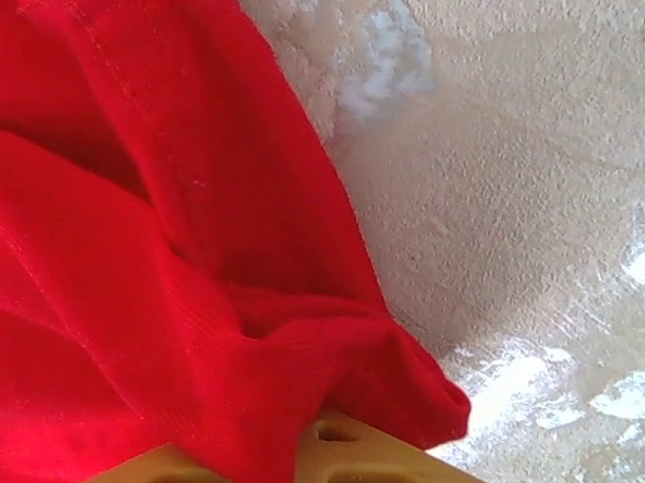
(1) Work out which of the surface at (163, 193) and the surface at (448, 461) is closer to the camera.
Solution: The surface at (163, 193).
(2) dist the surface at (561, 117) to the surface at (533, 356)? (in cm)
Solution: ~4.1 centimetres.
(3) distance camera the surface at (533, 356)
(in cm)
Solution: ~10.4 centimetres.
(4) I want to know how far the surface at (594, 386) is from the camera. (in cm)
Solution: ~10.4 centimetres.
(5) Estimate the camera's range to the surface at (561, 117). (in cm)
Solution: ~9.1 centimetres.
